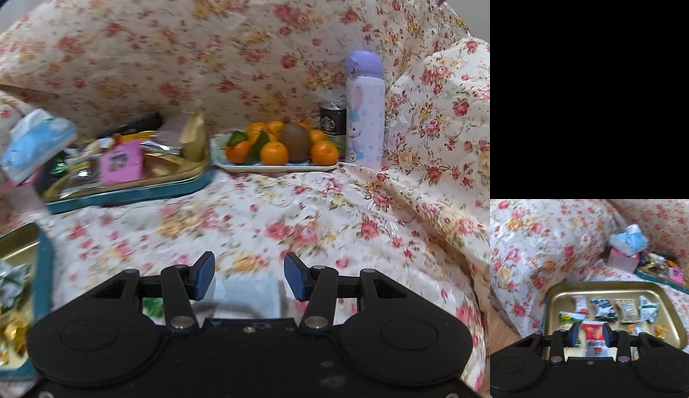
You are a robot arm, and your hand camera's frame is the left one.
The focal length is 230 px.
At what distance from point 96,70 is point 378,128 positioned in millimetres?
472

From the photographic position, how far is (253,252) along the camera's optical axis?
22.0 centimetres

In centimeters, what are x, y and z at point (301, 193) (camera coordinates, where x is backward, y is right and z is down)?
(-26.6, 6.0, -0.9)

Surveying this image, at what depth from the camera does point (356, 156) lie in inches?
12.54

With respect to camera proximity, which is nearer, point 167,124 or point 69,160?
point 69,160

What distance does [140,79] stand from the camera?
1.044 feet

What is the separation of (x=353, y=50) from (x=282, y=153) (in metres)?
0.217

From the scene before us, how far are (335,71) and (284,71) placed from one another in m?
0.087

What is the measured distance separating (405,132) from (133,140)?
416mm

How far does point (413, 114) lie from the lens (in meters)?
0.262

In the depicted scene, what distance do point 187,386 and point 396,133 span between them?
1.283 feet

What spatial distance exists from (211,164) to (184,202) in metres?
0.076

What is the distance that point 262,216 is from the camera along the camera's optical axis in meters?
0.253

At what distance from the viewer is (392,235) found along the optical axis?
0.731 ft

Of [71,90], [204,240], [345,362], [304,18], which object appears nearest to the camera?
[345,362]

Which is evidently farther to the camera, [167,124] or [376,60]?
[167,124]

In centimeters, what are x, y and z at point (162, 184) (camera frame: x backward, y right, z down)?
(-27.3, -11.2, -2.1)

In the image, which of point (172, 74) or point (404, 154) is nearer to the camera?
point (404, 154)

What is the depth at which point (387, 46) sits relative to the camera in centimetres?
25.8

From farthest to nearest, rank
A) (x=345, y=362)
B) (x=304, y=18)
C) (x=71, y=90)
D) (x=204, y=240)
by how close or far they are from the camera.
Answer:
(x=71, y=90)
(x=304, y=18)
(x=204, y=240)
(x=345, y=362)

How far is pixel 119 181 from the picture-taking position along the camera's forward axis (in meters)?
0.273

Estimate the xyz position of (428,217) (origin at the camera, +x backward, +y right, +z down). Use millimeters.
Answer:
(-196, 197, 18)

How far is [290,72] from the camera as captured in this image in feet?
1.082
